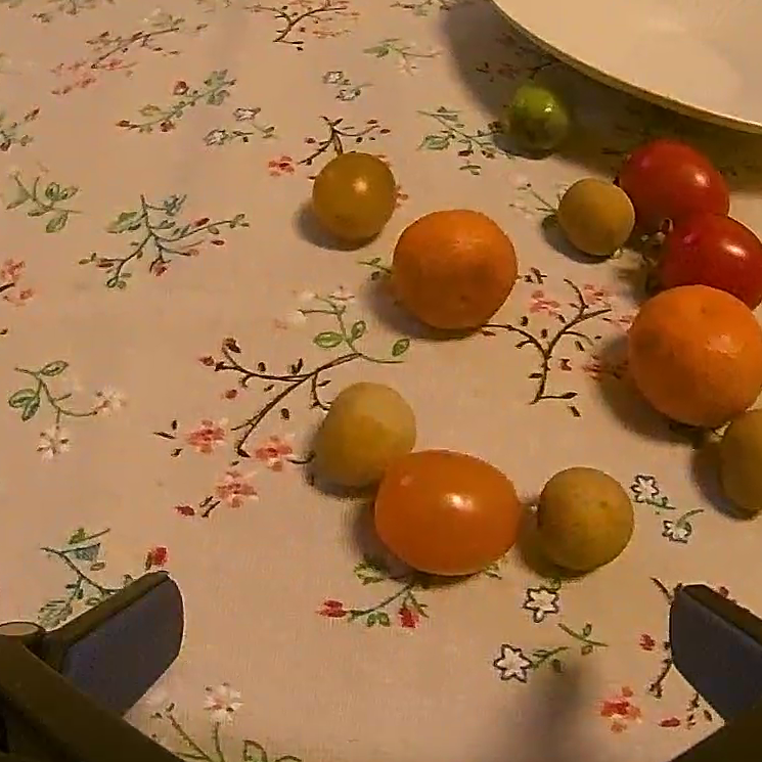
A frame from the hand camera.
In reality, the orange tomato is 3.6 cm wide.
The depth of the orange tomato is 17.7 cm.
